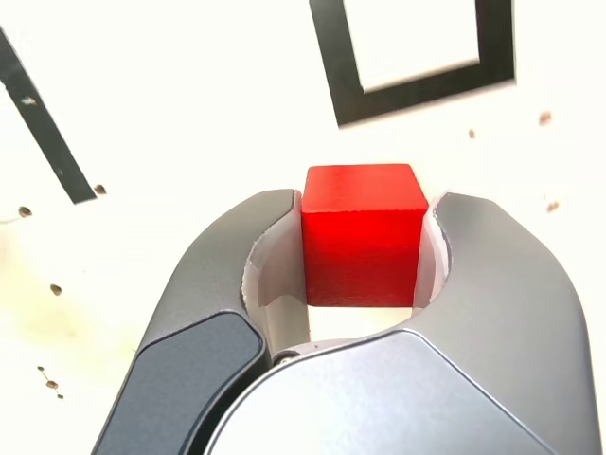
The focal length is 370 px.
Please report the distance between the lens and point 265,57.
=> ~20.3cm
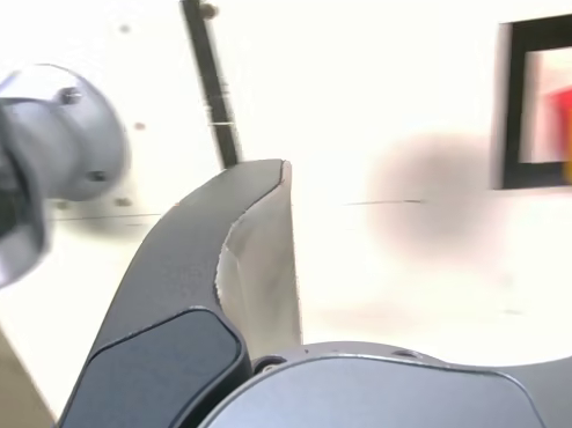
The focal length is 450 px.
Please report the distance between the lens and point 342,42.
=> ~27.4cm
